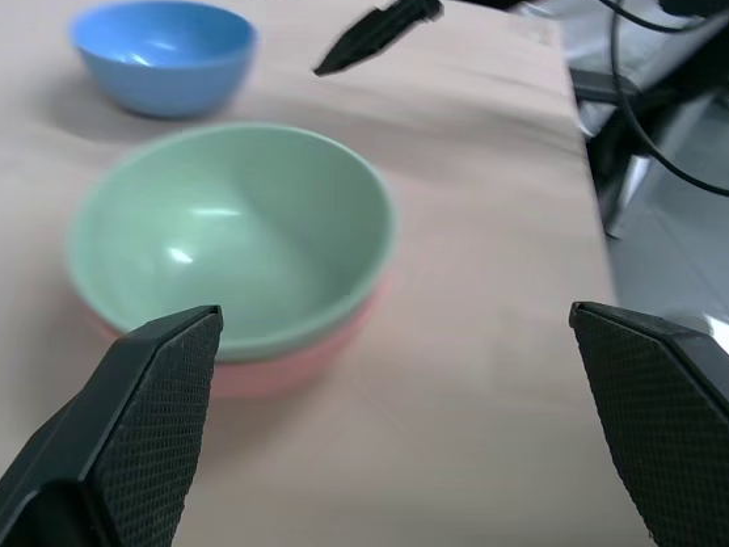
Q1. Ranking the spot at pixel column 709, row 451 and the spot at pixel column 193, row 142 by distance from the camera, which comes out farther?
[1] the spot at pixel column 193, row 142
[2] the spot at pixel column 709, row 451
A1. 1

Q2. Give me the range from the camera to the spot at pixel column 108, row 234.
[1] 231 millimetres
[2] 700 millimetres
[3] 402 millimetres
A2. 1

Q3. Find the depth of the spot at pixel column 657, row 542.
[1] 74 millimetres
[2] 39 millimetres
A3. 1

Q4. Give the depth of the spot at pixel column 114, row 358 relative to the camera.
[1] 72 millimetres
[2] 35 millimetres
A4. 1

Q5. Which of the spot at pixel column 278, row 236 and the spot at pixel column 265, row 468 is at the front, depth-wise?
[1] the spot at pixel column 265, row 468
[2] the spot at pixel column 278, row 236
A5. 1

